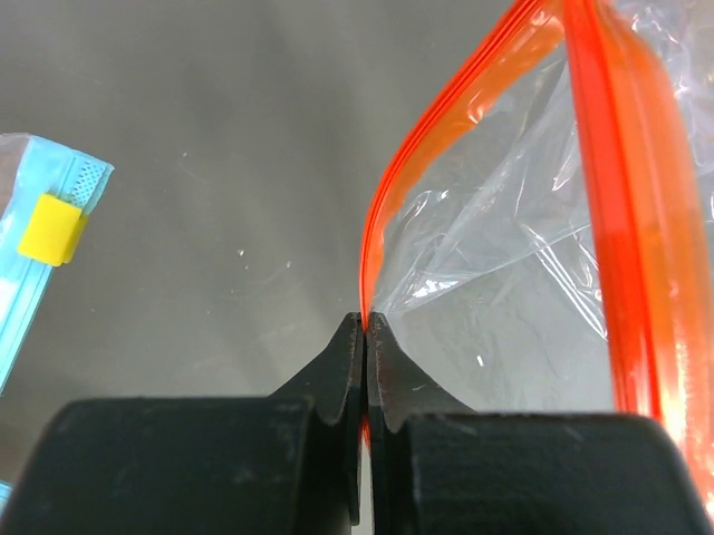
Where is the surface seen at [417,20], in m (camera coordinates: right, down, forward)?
(0.023, -0.106, 0.184)

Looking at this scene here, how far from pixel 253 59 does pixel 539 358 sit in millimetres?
209

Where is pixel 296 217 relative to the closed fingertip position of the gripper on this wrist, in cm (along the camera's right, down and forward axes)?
(-3.0, -4.1, 4.2)

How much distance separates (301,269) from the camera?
198mm

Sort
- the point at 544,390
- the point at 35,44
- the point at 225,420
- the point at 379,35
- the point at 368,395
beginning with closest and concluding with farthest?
the point at 225,420, the point at 368,395, the point at 35,44, the point at 379,35, the point at 544,390

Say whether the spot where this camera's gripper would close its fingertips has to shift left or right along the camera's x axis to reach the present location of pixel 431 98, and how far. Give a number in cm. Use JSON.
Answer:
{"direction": "right", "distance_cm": 3.0}

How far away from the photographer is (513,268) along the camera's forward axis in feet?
0.734

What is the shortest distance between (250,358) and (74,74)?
131 mm

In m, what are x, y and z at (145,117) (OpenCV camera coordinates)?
(-0.082, -0.057, 0.164)

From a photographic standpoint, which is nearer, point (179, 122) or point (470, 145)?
point (179, 122)

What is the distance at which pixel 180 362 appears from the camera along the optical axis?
193 millimetres

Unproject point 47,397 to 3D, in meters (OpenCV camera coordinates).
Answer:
(-0.132, 0.054, 0.180)

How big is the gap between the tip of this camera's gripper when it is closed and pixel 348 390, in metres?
0.066

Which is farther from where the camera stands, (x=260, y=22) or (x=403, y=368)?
(x=260, y=22)

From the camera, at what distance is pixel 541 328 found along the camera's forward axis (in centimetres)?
24.0

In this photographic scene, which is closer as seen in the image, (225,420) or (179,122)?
(225,420)

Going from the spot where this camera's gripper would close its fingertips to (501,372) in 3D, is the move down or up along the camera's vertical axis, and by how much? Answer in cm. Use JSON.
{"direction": "down", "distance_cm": 3.9}

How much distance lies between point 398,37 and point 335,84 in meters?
0.034

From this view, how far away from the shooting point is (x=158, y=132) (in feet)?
0.546

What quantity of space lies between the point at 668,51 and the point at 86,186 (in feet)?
0.864

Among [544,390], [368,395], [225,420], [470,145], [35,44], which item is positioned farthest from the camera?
[544,390]

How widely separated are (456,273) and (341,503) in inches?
6.37

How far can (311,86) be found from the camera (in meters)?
0.178

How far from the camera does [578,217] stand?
0.721 feet

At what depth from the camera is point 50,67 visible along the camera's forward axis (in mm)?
151

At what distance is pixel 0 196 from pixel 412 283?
0.516ft

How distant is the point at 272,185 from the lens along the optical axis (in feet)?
0.605
